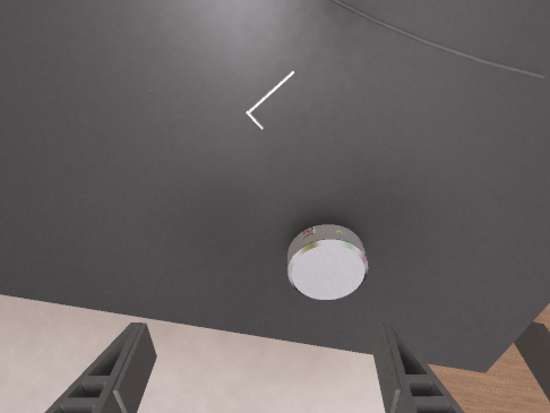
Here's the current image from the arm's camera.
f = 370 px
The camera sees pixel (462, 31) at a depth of 293 millimetres.
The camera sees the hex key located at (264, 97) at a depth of 324 millimetres.
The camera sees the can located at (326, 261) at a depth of 377 millimetres.
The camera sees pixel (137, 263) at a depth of 430 millimetres.
